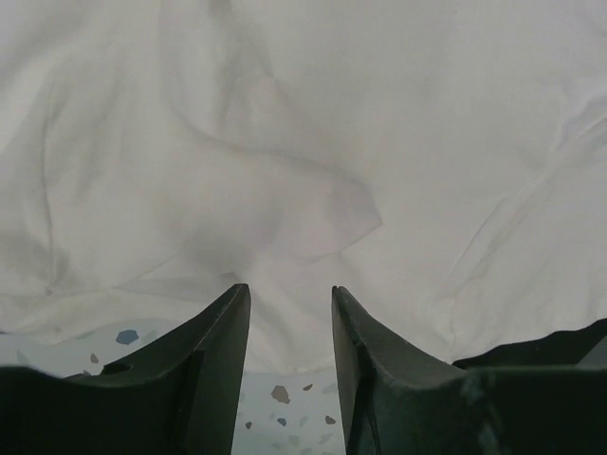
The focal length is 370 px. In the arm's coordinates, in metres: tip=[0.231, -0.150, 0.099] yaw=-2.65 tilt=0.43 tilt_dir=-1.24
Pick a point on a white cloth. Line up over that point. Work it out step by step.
White cloth: at (303, 171)
Going straight down, the gripper lands at: (284, 210)
Error right in the picture ≈ 0.012 m
Error up in the picture ≈ 0.025 m
Picture right, in the arm's axes = (cos(yaw), sin(yaw)) = (cos(-2.65), sin(-2.65)) = (-0.882, -0.472)
Picture up, in the arm's axes = (-sin(yaw), cos(yaw)) = (0.472, -0.882)
Move = error right × picture right + error up × picture up = 0.012 × (-0.882, -0.472) + 0.025 × (0.472, -0.882) = (0.001, -0.028) m
Goal = tip + move = (0.231, -0.150) + (0.001, -0.028) = (0.232, -0.178) m
Distance to move = √(0.001² + (-0.028)²) = 0.028 m
Lined up before moving (within 0.02 m)? 0.028 ≥ 0.02, so no
